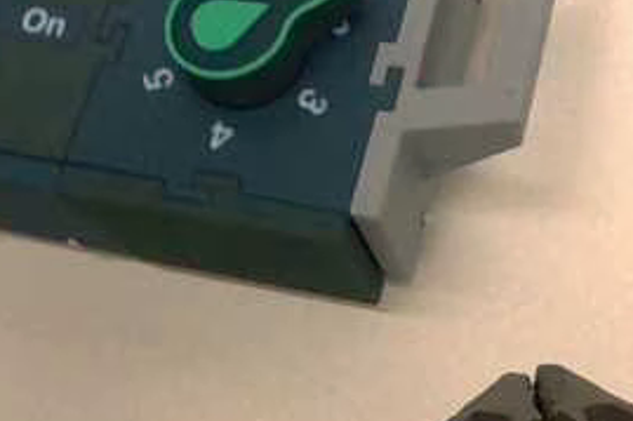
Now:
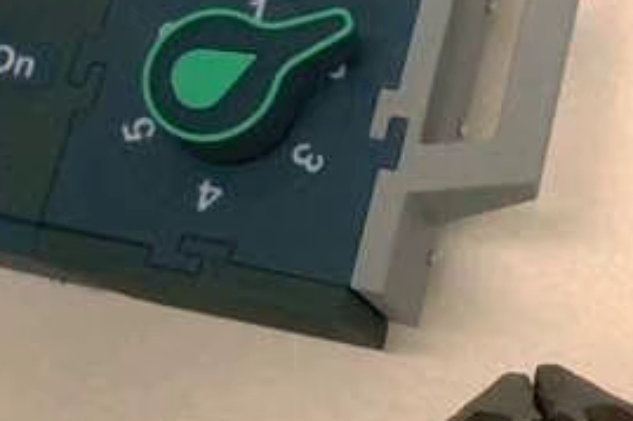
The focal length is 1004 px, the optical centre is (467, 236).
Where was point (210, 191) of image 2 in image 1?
[222, 132]
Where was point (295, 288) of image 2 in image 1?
[297, 216]
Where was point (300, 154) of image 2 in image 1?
[305, 98]
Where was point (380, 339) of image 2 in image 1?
[375, 293]
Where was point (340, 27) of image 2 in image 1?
out of view
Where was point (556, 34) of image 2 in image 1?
out of view
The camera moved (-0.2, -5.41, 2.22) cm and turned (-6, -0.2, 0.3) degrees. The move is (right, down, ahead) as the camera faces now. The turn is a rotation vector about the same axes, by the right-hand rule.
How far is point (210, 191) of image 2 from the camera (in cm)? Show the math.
In image 1: (222, 132)
Lens distortion: small
With the camera's turn undone = (222, 132) rotated by (6, 0.2, -0.3) degrees = (221, 26)
Shift in y = 26 - 191 = -165 px
Pixels from centre = 26 - 236 = -210 px
Depth = (focal length · move down - pixels from centre · move ahead) / shift = (1004 · (-5.41) - (-210) · 2.22) / (-165) = (-5431.64 - (-466.2)) / (-165) = -4965.44 / (-165) = 30.1 cm
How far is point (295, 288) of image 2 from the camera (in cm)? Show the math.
In image 1: (297, 216)
Lens distortion: small
With the camera's turn undone = (297, 216) rotated by (6, 0.2, -0.3) degrees = (299, 111)
Shift in y = 111 - 288 = -177 px
Pixels from centre = 111 - 236 = -125 px
Depth = (focal length · move down - pixels from centre · move ahead) / shift = (1004 · (-5.41) - (-125) · 2.22) / (-177) = (-5431.64 - (-277.5)) / (-177) = -5154.14 / (-177) = 29.1 cm
